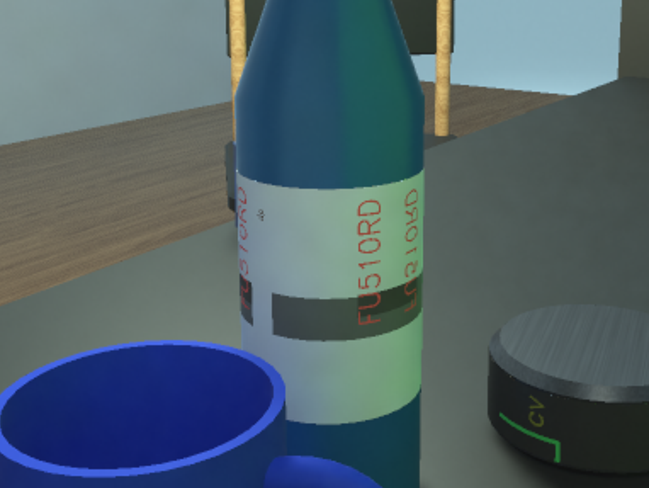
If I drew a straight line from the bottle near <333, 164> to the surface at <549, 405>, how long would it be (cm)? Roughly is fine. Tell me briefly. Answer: Roughly 13 centimetres.
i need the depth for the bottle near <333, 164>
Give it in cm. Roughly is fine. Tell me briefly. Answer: Around 28 centimetres.
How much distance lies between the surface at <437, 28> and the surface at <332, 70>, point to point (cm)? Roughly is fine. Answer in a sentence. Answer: It's about 155 centimetres.
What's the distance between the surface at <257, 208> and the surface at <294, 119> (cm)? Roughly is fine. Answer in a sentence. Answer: I'd say 3 centimetres.
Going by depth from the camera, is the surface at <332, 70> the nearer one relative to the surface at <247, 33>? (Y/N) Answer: Y.
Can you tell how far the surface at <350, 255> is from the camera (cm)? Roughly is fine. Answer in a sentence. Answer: I'd say 29 centimetres.
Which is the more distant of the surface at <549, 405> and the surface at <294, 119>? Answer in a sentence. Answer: The surface at <549, 405> sits farther back.
